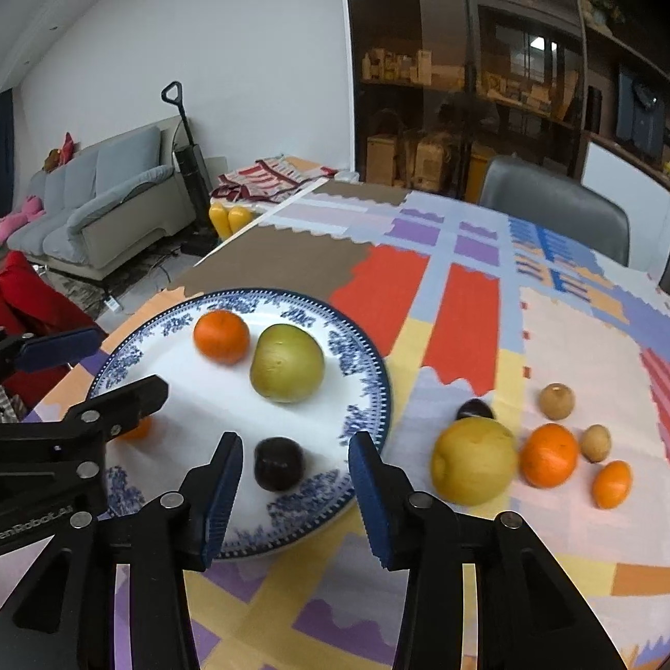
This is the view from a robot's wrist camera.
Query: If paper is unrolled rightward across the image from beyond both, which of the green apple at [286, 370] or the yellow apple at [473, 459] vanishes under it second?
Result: the yellow apple
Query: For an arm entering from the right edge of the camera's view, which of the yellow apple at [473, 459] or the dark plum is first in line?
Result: the yellow apple
